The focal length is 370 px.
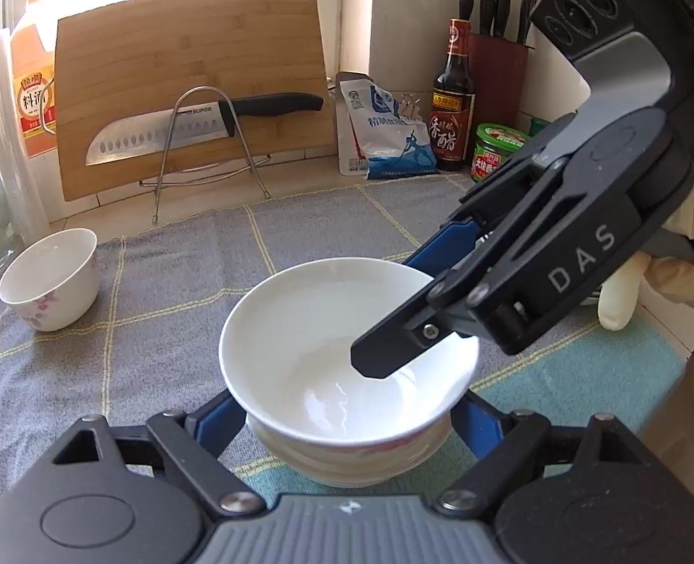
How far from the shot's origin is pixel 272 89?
42.1 centimetres

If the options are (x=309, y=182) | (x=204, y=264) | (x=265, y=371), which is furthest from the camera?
(x=309, y=182)

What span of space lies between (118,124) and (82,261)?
172mm

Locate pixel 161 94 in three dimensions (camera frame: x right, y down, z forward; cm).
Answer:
(-22.0, -22.6, 36.5)

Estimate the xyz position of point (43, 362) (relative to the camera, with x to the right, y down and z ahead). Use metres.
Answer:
(-0.251, 0.062, 0.228)

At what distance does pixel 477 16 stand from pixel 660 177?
2.110ft

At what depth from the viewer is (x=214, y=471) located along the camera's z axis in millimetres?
67

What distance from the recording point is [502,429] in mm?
101

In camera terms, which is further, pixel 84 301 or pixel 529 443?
pixel 84 301

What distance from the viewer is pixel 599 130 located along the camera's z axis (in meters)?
0.10

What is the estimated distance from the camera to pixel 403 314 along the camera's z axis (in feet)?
0.40

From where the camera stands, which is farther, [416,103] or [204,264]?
[416,103]

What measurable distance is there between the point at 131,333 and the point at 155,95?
28.6 centimetres

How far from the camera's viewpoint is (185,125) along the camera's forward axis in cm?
38.2

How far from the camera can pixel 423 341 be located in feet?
0.39

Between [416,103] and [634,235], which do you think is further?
[416,103]

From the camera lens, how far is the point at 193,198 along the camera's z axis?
452 millimetres

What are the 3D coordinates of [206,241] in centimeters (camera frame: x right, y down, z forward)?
(-14.6, -4.4, 37.0)

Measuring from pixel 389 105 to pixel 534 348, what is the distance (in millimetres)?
404

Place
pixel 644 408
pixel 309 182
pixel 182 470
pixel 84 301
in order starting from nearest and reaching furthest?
pixel 182 470 → pixel 644 408 → pixel 84 301 → pixel 309 182

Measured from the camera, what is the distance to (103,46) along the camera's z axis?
314 mm

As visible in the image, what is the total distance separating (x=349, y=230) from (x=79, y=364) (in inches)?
11.52

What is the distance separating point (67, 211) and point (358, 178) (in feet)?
1.41
